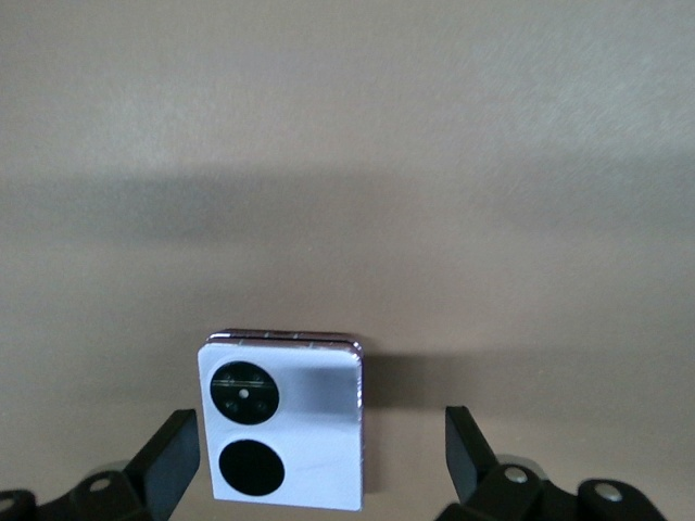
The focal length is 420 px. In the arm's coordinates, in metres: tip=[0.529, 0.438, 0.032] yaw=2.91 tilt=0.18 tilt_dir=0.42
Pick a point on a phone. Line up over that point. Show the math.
Phone: pixel (280, 391)
Going straight down, the gripper lands at: (331, 390)
Gap right in the picture: about -0.022 m
Gap up in the picture: about -0.002 m
Picture right, in the arm's axes = (cos(yaw), sin(yaw)) = (cos(2.91), sin(2.91)) = (-0.973, 0.230)
Picture up, in the arm's axes = (-sin(yaw), cos(yaw)) = (-0.230, -0.973)
Move = gap right * picture right + gap up * picture up = -0.022 * (-0.973, 0.230) + (-0.002) * (-0.230, -0.973) = (0.022, -0.003) m
Target = tip + move = (0.529, 0.438) + (0.022, -0.003) = (0.551, 0.435) m
Length of the move = sqrt(0.022^2 + (-0.003)^2) = 0.022 m
Lined up to begin with (within 0.02 m)? 0.022 >= 0.02, so no
